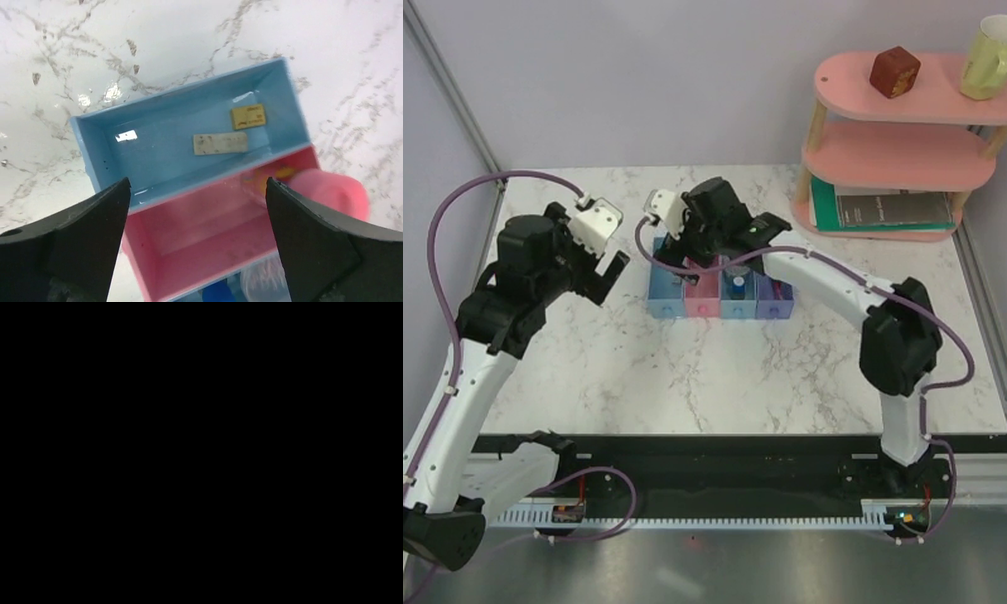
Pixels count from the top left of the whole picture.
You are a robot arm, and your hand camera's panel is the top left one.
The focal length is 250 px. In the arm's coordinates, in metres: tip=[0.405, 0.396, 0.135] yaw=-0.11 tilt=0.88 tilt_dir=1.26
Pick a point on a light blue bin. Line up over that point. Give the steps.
Light blue bin: pixel (158, 157)
Going straight down, the gripper lands at: (174, 171)
Gap right in the picture ≈ -0.017 m
Gap up in the picture ≈ 0.013 m
Picture right, in the arm's axes = (cos(yaw), sin(yaw)) = (cos(-0.11), sin(-0.11)) = (0.994, -0.110)
Picture up, in the arm's axes = (-sin(yaw), cos(yaw)) = (0.110, 0.994)
Move = gap right · picture right + gap up · picture up = -0.017 · (0.994, -0.110) + 0.013 · (0.110, 0.994) = (-0.015, 0.015) m
New position = tip + move = (0.405, 0.396) + (-0.015, 0.015) = (0.390, 0.411) m
Distance to move = √((-0.015)² + 0.015²) = 0.021 m
Lined up before the move (within 0.02 m)? 0.021 ≥ 0.02, so no
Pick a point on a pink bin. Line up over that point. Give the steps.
Pink bin: pixel (207, 233)
Going straight down, the gripper lands at: (174, 171)
Gap right in the picture ≈ 0.036 m
Gap up in the picture ≈ -0.068 m
Picture right, in the arm's axes = (cos(yaw), sin(yaw)) = (cos(-0.11), sin(-0.11)) = (0.994, -0.110)
Picture up, in the arm's axes = (-sin(yaw), cos(yaw)) = (0.110, 0.994)
Move = gap right · picture right + gap up · picture up = 0.036 · (0.994, -0.110) + (-0.068) · (0.110, 0.994) = (0.028, -0.072) m
New position = tip + move = (0.405, 0.396) + (0.028, -0.072) = (0.433, 0.324) m
Distance to move = √(0.028² + (-0.072)²) = 0.077 m
Lined up before the move (within 0.02 m)? 0.077 ≥ 0.02, so no
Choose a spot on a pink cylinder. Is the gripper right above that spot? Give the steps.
Pink cylinder: pixel (327, 192)
Going straight down, the gripper lands at: (174, 171)
Gap right in the picture ≈ 0.072 m
Gap up in the picture ≈ -0.003 m
Picture right, in the arm's axes = (cos(yaw), sin(yaw)) = (cos(-0.11), sin(-0.11)) = (0.994, -0.110)
Picture up, in the arm's axes = (-sin(yaw), cos(yaw)) = (0.110, 0.994)
Move = gap right · picture right + gap up · picture up = 0.072 · (0.994, -0.110) + (-0.003) · (0.110, 0.994) = (0.071, -0.011) m
New position = tip + move = (0.405, 0.396) + (0.071, -0.011) = (0.476, 0.385) m
Distance to move = √(0.071² + (-0.011)²) = 0.072 m
Lined up (within 0.02 m)? 0.072 ≥ 0.02, so no
